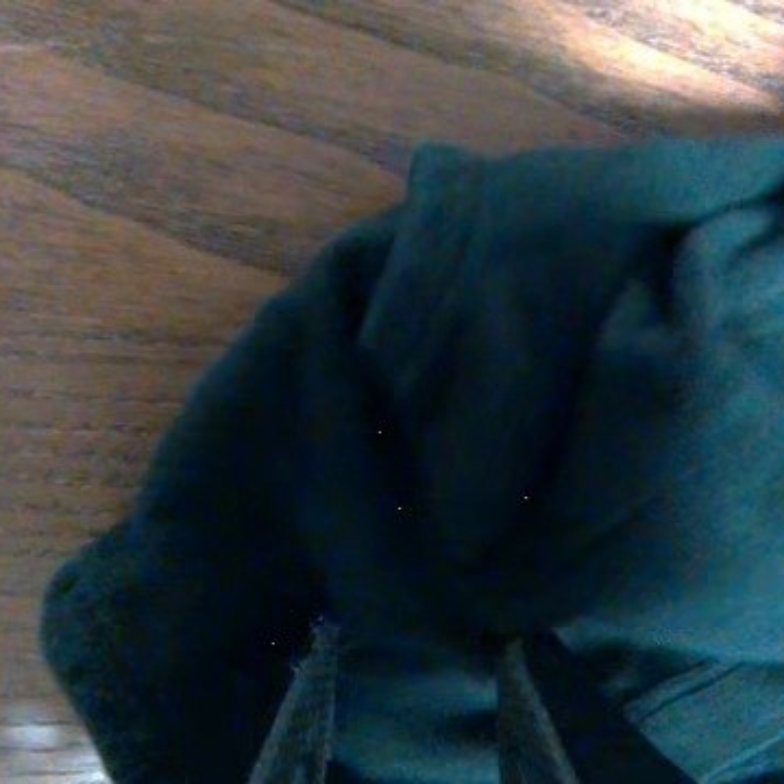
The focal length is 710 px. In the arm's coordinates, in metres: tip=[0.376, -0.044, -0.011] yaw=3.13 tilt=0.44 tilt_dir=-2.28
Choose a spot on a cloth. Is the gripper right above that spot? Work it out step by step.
Cloth: pixel (584, 417)
Going straight down, the gripper lands at: (393, 643)
Gap right in the picture ≈ 0.026 m
Gap up in the picture ≈ 0.031 m
Picture right, in the arm's axes = (cos(yaw), sin(yaw)) = (cos(3.13), sin(3.13)) = (-1.000, 0.012)
Picture up, in the arm's axes = (-sin(yaw), cos(yaw)) = (-0.012, -1.000)
Move = gap right × picture right + gap up × picture up = 0.026 × (-1.000, 0.012) + 0.031 × (-0.012, -1.000) = (-0.026, -0.031) m
New position = tip + move = (0.376, -0.044) + (-0.026, -0.031) = (0.350, -0.075) m
Length of the move = √((-0.026)² + (-0.031)²) = 0.040 m
Lined up (within 0.02 m)? 0.040 ≥ 0.02, so no
